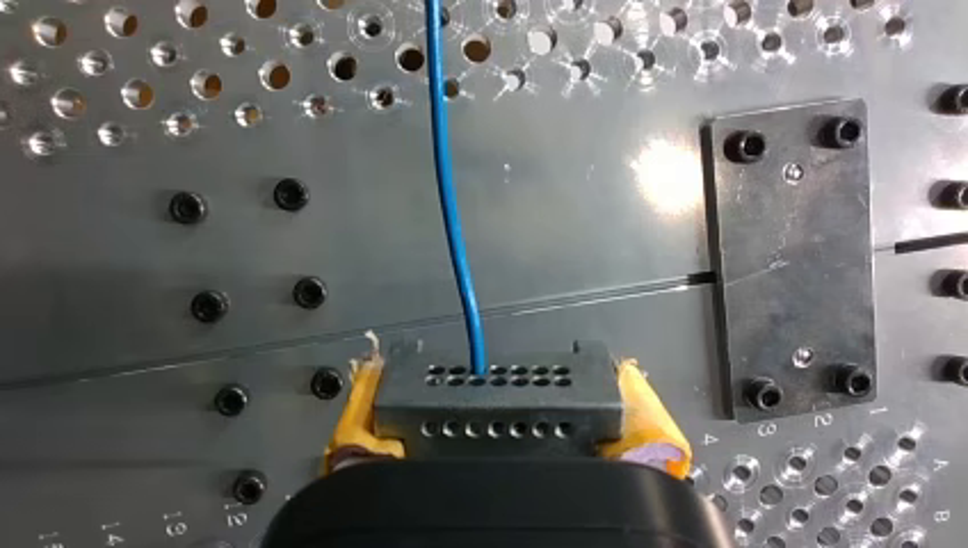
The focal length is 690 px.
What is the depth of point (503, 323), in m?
0.22
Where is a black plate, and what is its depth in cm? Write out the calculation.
Position in the image: (793, 259)
Opposite edges: (783, 109), (802, 412)
Size in the image = sqrt((802 - 783)^2 + (412 - 109)^2) = 304 px
Real size: about 9.9 cm
Depth = focal length * real size / size in the image = 690 * 9.9 / 304 = 22.5 cm
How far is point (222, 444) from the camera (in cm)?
22.2
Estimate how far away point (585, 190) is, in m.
0.22
